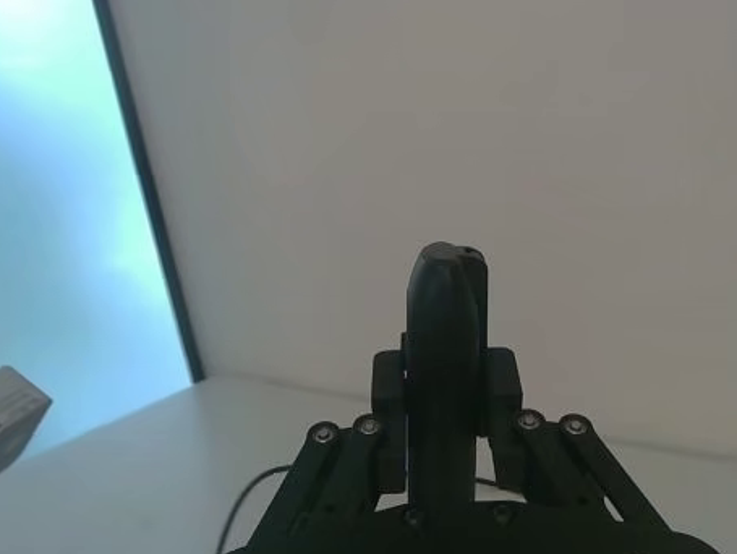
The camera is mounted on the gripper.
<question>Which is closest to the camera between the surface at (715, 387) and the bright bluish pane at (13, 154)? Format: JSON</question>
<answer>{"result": "surface at (715, 387)"}</answer>
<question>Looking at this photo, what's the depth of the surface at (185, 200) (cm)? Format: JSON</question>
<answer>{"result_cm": 92.4}</answer>
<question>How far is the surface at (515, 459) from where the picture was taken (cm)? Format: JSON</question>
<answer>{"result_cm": 14.5}</answer>
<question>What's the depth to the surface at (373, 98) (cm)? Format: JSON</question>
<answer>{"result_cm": 66.2}</answer>
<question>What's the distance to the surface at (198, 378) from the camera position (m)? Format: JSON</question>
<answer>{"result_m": 1.037}</answer>
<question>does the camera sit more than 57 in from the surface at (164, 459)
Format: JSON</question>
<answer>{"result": false}</answer>
